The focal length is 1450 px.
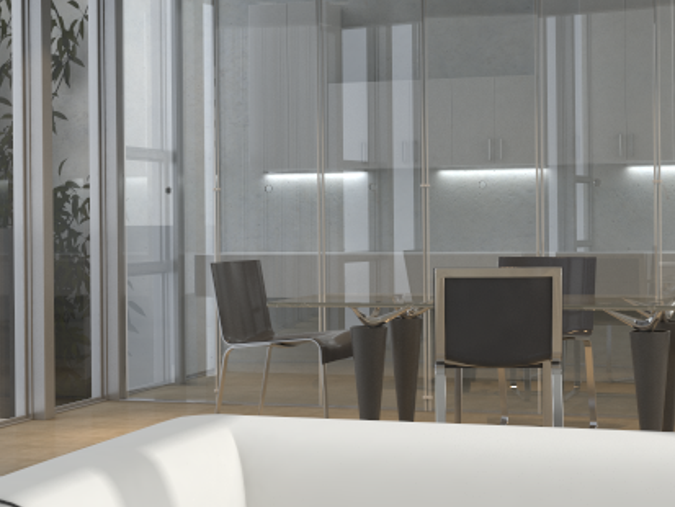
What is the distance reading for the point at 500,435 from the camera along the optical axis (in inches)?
112

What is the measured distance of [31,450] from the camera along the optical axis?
23.7 feet

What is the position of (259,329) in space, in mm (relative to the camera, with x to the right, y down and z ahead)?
(-412, 397, 7604)

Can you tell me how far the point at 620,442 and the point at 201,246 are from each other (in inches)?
251

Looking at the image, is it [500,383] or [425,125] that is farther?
[425,125]

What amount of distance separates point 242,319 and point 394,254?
1.41m

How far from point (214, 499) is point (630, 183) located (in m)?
5.70

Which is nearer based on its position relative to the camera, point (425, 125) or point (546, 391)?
point (546, 391)

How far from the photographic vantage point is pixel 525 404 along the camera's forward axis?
330 inches

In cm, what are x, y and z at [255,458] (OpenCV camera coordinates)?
(-17, 41, 294)

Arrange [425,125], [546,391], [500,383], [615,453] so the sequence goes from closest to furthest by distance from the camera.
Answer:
[615,453] < [546,391] < [500,383] < [425,125]

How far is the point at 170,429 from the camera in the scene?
9.52 ft

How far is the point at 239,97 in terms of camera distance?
8858 mm

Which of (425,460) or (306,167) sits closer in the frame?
(425,460)

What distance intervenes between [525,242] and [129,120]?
2.64m

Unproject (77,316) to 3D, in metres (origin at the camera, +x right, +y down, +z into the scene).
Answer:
(-1.60, 0.38, 8.90)

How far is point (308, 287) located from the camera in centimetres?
878

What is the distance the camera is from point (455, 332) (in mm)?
6205

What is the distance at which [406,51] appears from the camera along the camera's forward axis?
8.51m

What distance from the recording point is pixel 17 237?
8230 millimetres

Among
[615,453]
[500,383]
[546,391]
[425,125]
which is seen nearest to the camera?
[615,453]

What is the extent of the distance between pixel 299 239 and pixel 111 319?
136cm

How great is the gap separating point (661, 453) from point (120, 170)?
683cm
